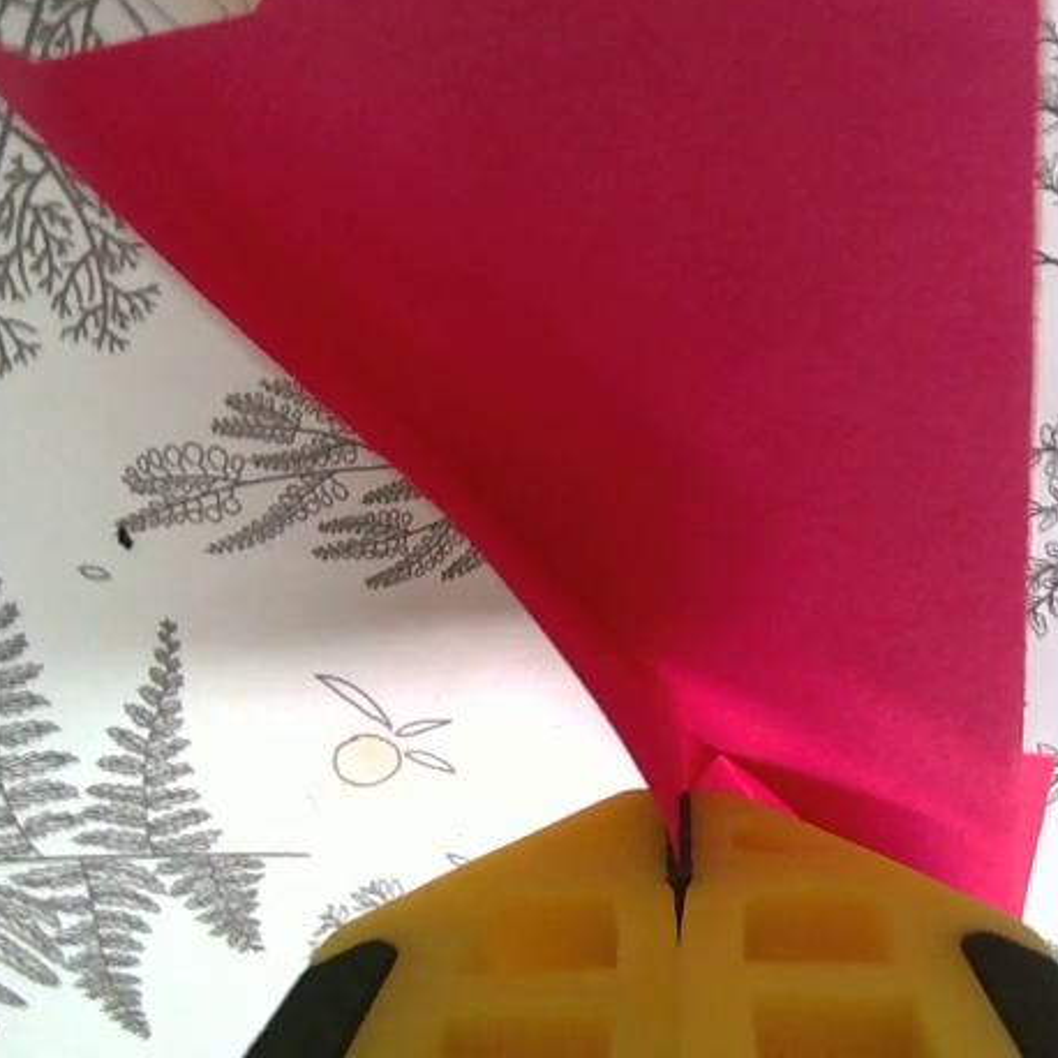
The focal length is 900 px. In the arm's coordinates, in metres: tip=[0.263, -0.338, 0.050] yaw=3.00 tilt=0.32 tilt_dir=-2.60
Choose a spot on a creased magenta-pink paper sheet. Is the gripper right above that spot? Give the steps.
Creased magenta-pink paper sheet: at (645, 243)
Where the gripper would land: (623, 712)
Error right in the image ≈ 0.005 m
Error up in the image ≈ 0.060 m
Image right, in the arm's axes = (cos(yaw), sin(yaw)) = (cos(3.00), sin(3.00)) = (-0.990, 0.141)
Image up, in the arm's axes = (-sin(yaw), cos(yaw)) = (-0.141, -0.990)
Move = error right × image right + error up × image up = 0.005 × (-0.990, 0.141) + 0.060 × (-0.141, -0.990) = (-0.013, -0.059) m
Target = tip + move = (0.263, -0.338) + (-0.013, -0.059) = (0.250, -0.397) m
Distance to move = √((-0.013)² + (-0.059)²) = 0.060 m
Lined up (within 0.02 m)? 0.060 ≥ 0.02, so no
